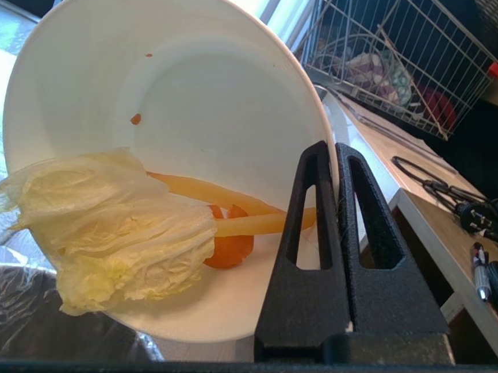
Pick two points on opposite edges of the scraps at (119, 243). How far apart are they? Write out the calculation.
True span: about 6.0 cm
Opposite edges: (105, 152), (129, 299)
Apparent span = sqrt((129 - 105)^2 + (299 - 152)^2) = 149 px
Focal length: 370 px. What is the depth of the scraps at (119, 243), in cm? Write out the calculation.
Depth = focal length * true span / apparent span = 370 * 6.0 / 149 = 14.9 cm
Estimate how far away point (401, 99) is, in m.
0.941
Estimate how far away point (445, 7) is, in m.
0.871
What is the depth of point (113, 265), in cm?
14.2
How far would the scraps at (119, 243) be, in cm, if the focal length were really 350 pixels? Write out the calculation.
Depth = focal length * true span / apparent span = 350 * 6.0 / 149 = 14.1 cm
